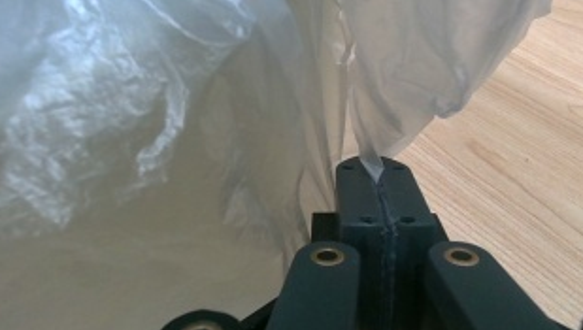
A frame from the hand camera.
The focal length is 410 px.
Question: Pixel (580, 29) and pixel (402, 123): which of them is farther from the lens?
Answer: pixel (580, 29)

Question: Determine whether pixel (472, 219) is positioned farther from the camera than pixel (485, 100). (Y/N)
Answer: N

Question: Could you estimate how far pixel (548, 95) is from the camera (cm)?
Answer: 21.3 cm

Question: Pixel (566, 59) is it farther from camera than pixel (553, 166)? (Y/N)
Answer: Y

